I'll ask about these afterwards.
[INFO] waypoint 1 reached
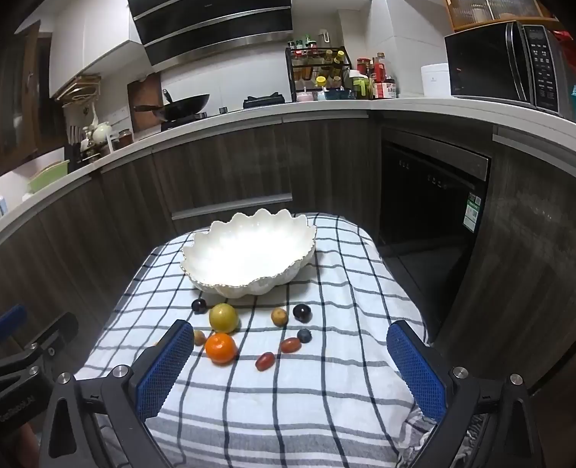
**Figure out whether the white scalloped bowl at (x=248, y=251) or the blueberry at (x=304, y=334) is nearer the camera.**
the blueberry

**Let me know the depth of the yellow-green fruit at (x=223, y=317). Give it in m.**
about 0.330 m

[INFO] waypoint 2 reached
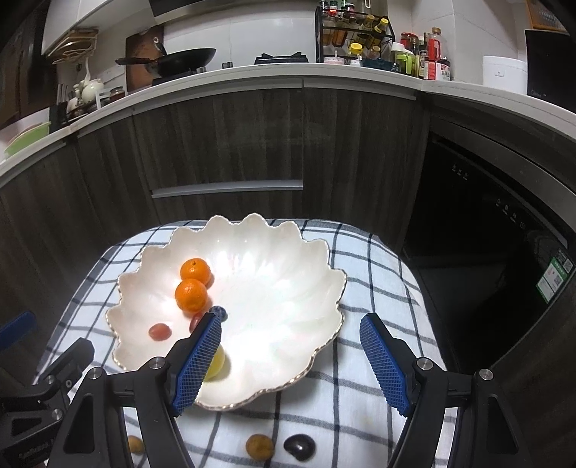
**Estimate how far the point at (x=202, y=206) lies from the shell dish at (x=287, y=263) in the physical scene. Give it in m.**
about 0.614 m

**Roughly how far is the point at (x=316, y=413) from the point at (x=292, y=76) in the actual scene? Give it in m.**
about 0.743 m

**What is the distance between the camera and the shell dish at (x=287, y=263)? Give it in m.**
about 0.327 m

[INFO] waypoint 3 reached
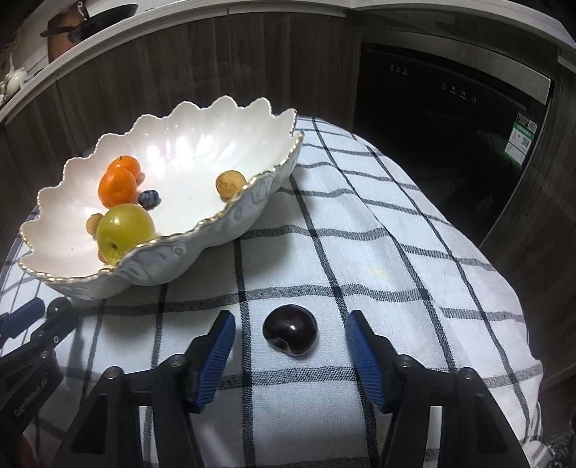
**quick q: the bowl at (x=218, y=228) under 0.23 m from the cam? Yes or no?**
yes

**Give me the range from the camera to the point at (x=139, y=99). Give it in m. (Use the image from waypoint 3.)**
about 0.531 m

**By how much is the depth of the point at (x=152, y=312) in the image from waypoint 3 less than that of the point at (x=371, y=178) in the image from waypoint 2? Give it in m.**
0.613 m

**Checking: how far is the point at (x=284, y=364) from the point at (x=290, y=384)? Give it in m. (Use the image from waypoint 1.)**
about 0.033 m

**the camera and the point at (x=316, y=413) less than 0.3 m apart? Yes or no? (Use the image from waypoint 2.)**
yes

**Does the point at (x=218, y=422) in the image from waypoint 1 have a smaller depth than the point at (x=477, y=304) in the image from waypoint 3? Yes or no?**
no

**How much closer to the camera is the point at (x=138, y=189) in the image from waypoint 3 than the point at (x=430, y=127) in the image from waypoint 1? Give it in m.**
0.274 m

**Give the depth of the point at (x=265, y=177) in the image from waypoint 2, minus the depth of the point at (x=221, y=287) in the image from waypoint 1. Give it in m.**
0.420 m

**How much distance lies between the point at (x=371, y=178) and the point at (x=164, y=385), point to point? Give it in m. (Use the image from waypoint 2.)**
about 0.800 m

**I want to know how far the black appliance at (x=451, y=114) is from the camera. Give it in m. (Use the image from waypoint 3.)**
about 0.347 m

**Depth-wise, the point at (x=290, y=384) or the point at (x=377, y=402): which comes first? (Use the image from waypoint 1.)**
the point at (x=377, y=402)

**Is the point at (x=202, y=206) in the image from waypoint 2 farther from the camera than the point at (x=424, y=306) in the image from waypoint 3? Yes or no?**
yes

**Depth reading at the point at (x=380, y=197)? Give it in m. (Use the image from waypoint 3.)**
about 0.206 m

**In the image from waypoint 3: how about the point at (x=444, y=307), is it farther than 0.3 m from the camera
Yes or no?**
no

